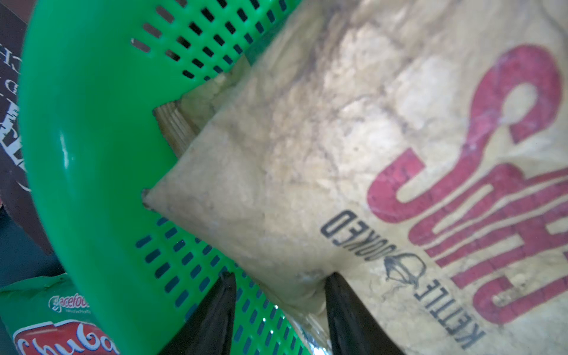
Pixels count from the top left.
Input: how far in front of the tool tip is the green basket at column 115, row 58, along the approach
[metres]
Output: 0.019 m
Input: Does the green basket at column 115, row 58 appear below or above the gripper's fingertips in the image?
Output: above
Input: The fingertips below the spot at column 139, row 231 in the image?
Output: yep
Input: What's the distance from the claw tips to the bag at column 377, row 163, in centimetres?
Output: 6.9 cm
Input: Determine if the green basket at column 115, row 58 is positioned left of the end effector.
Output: yep
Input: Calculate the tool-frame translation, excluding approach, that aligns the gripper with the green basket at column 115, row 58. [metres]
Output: left by 0.060 m and up by 0.090 m
